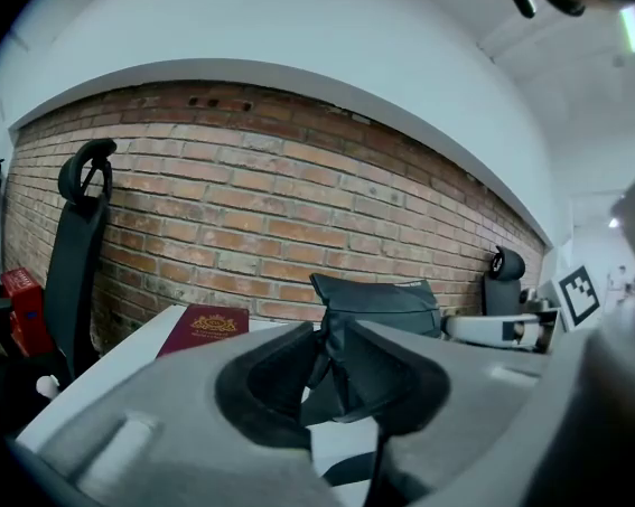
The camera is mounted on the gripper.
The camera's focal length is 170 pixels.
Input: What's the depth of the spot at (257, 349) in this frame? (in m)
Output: 0.071 metres
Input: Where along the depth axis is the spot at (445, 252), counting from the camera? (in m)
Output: 0.586 metres
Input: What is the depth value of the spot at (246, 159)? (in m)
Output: 0.421 metres
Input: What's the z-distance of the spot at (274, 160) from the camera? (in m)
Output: 0.436 metres
